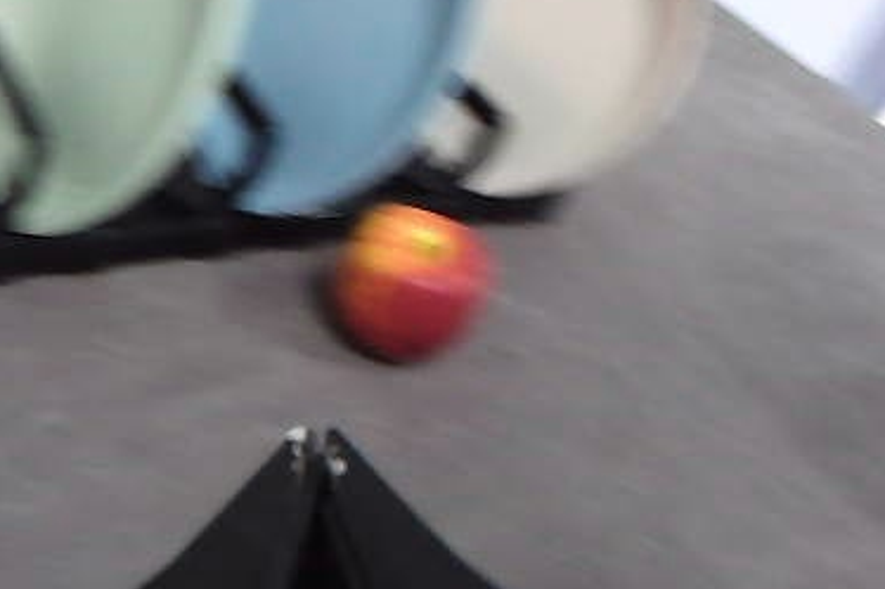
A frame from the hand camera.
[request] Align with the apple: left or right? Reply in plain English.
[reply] Right, judging by the image.
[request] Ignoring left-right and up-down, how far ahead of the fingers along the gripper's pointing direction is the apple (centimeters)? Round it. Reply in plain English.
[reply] I'd say 35 cm.
